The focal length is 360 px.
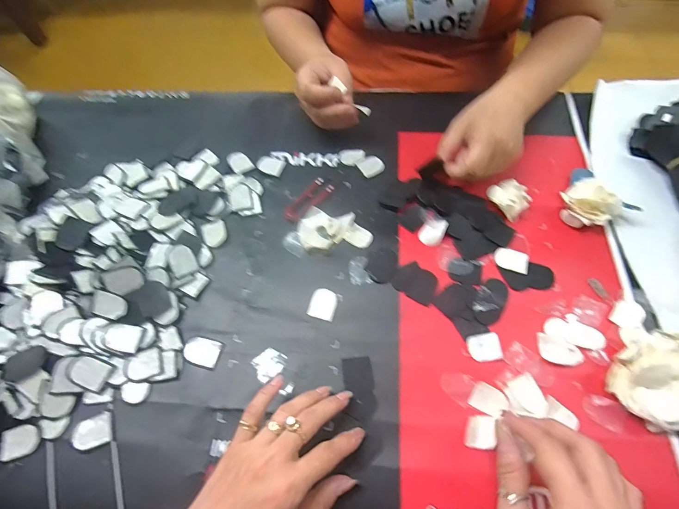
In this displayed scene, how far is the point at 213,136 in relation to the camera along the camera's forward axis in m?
0.464

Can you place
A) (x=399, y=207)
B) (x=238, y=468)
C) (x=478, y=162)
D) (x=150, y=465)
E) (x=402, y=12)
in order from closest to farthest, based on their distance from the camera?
(x=238, y=468) < (x=150, y=465) < (x=478, y=162) < (x=399, y=207) < (x=402, y=12)

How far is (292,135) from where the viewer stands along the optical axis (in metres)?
0.474

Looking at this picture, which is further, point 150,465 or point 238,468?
point 150,465

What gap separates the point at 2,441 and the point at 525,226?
1.764ft

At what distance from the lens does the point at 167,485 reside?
0.291 metres

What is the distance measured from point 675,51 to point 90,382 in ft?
7.654

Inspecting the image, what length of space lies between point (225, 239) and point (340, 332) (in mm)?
164

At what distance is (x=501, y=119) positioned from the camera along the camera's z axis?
1.193 feet

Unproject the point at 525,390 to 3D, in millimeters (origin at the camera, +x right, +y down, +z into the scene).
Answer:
(163, 119, 313)

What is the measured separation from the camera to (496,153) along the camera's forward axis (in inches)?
14.29

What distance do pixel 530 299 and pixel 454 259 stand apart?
81 mm

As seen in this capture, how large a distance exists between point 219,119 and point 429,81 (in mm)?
299

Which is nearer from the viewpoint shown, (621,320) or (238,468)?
(238,468)

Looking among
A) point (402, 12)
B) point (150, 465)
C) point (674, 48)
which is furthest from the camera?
point (674, 48)

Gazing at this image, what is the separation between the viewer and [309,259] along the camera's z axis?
1.248 ft

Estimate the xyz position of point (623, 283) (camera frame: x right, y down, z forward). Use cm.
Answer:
(28.4, 2.9, 35.8)

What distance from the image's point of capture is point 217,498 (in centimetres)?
24.1

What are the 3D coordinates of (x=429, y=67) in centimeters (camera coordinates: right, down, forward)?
(12.7, -26.4, 50.5)

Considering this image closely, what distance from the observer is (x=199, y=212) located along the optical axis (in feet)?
1.315

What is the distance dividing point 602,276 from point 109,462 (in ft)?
1.604

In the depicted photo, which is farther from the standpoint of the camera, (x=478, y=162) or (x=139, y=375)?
(x=478, y=162)

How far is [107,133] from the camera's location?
45.7cm
